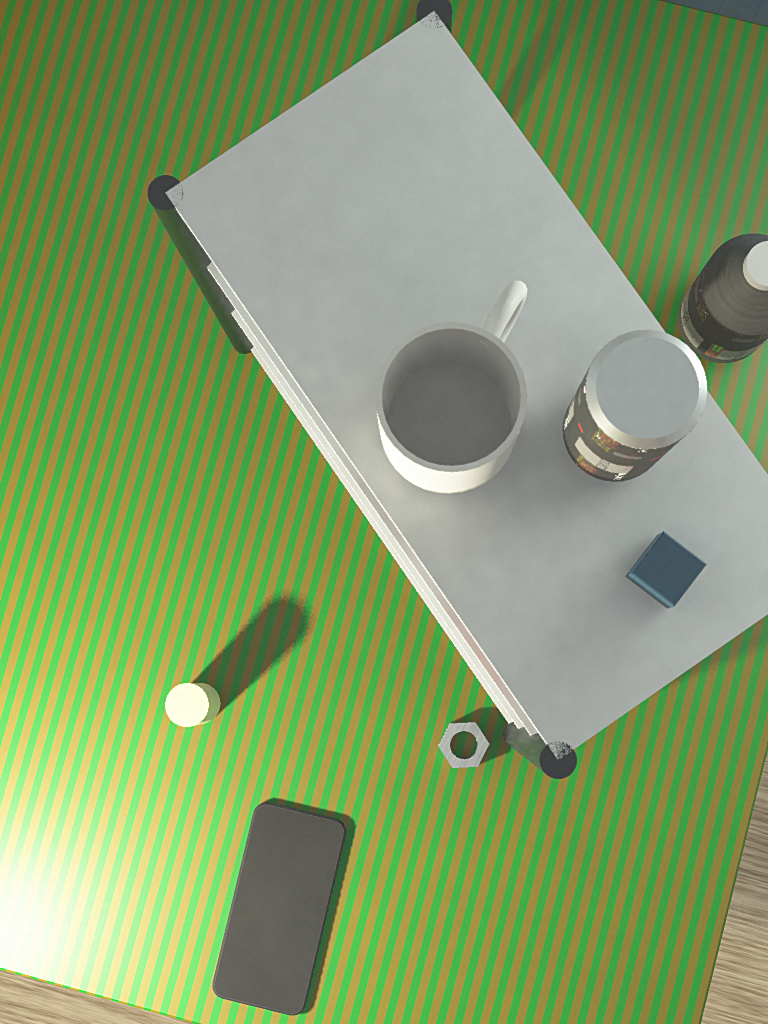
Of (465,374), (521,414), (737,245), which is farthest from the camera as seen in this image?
(737,245)

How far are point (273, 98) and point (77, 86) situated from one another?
0.15 metres

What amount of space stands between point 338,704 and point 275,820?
96 millimetres

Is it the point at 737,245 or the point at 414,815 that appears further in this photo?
the point at 414,815

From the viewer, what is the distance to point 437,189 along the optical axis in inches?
35.26

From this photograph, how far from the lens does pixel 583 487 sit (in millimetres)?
879

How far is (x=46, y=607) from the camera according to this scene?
1282mm

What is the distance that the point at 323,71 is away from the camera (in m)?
1.32

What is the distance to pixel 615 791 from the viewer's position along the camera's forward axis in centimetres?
125.9

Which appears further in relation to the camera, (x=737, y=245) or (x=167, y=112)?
(x=167, y=112)

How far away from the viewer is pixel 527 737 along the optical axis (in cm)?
100.8

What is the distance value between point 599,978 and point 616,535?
0.49 metres

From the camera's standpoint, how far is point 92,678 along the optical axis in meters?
1.28

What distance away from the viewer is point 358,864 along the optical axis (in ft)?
4.13

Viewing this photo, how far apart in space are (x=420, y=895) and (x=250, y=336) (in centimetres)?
42.7

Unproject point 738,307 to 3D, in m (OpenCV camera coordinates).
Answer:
(0.238, -0.138, 1.154)

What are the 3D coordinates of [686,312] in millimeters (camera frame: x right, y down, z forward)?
(221, -145, 1252)
